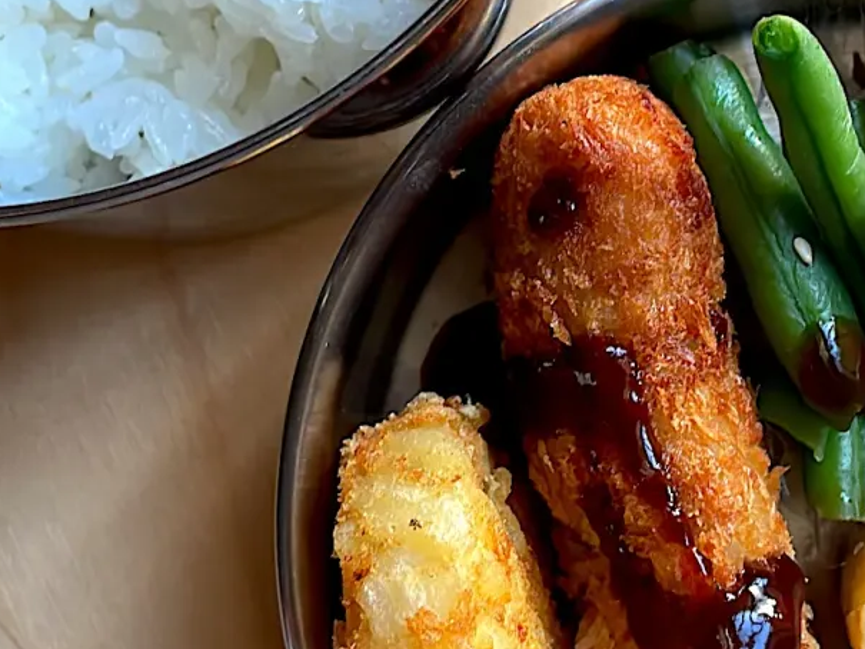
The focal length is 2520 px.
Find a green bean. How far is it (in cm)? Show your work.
Position in the image: (771, 232)
Edges: (682, 45), (854, 415)
Size in the image = sqrt((854 - 682)^2 + (415 - 45)^2) = 408 px
Real size ≈ 4.9 cm
Depth = focal length * real size / size in the image = 2520 * 4.9 / 408 = 30.3 cm
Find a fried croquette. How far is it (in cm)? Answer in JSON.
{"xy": [662, 495], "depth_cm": 28.6}
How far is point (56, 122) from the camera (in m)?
0.286
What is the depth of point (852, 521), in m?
0.308
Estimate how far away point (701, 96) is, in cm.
30.2
